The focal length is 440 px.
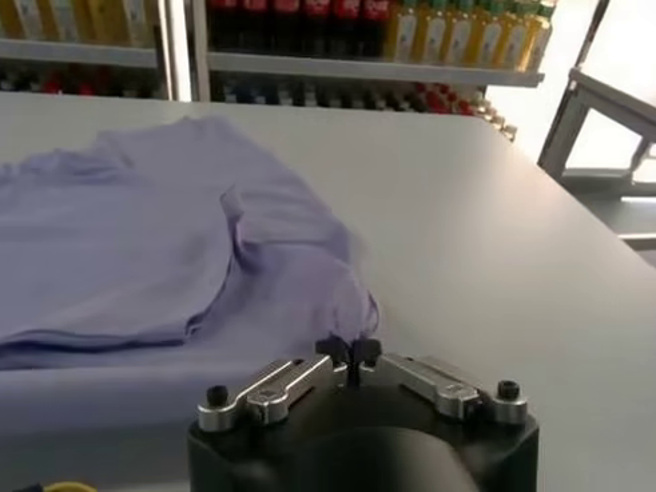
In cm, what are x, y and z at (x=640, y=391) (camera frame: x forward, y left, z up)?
(27.5, -20.0, -9.3)

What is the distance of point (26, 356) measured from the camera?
0.753 feet

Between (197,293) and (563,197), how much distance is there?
40.3 cm

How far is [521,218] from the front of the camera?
1.419 feet

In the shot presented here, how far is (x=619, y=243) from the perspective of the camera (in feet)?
1.351

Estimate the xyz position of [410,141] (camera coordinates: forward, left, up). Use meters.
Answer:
(0.556, -0.104, 0.132)

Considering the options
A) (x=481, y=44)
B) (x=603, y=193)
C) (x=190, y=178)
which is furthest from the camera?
(x=603, y=193)

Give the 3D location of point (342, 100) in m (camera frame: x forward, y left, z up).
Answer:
(1.313, -0.044, 0.428)

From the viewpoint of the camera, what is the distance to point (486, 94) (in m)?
1.504

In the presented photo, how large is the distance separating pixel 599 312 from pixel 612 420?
0.100 m

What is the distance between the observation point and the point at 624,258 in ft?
1.292

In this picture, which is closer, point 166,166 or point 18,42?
point 166,166

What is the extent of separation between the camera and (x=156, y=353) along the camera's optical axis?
24.9cm

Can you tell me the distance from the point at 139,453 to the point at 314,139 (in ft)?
1.297

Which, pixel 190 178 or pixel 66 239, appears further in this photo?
pixel 190 178

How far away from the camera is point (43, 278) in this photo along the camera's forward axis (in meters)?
0.285

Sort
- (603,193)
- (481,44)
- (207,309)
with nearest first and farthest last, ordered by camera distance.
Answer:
(207,309) < (481,44) < (603,193)

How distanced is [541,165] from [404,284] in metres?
1.047

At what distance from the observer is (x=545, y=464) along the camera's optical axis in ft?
0.756

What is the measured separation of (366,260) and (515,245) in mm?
143

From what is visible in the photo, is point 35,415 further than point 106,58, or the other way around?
point 106,58

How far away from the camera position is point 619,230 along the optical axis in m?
1.993

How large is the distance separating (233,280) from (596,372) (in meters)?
0.244
